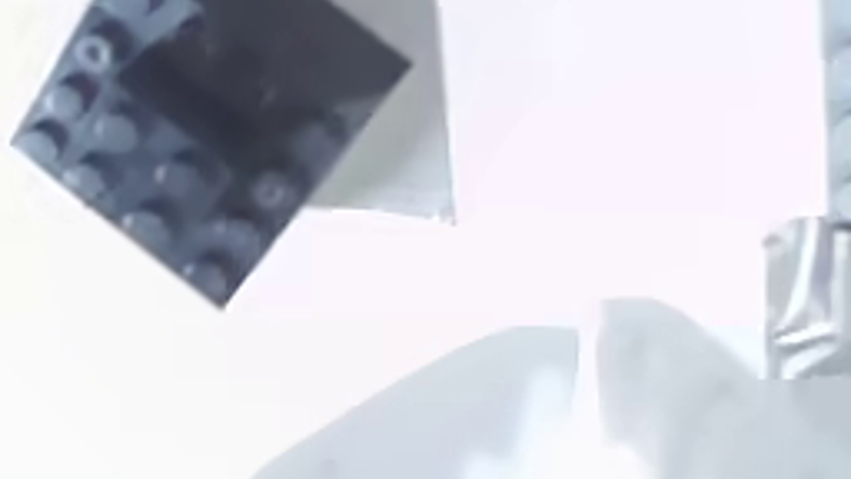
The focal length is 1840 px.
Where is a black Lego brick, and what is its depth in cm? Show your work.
Pixel: (211, 91)
Endpoints: (91, 10), (316, 186)
Apparent size = √((316 − 91)² + (186 − 10)²) = 286 px
True size ≈ 3.2 cm
Depth = focal length × true size ÷ apparent size = 1840 × 3.2 ÷ 286 = 20.6 cm
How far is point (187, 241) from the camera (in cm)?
20.3
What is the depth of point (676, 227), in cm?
20.9
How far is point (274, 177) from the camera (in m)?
0.20
